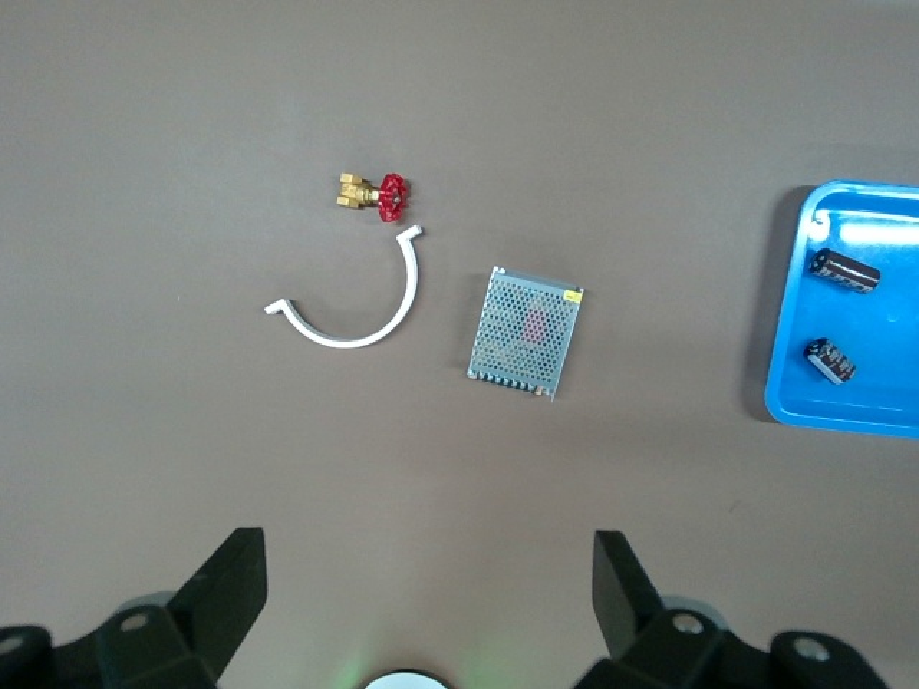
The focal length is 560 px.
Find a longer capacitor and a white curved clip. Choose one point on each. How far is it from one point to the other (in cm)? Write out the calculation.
Longer capacitor: at (834, 266), depth ≈ 58.3 cm
White curved clip: at (282, 307), depth ≈ 62.6 cm
Offset across the image ≈ 59.8 cm
Depth offset = 62.6 - 58.3 = 4.3 cm
Total distance = √(offset across the image² + depth offset²) = √(59.8² + 4.3²) = 60.0 cm
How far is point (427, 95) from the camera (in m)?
0.603
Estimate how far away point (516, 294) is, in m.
0.596
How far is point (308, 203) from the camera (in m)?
0.629
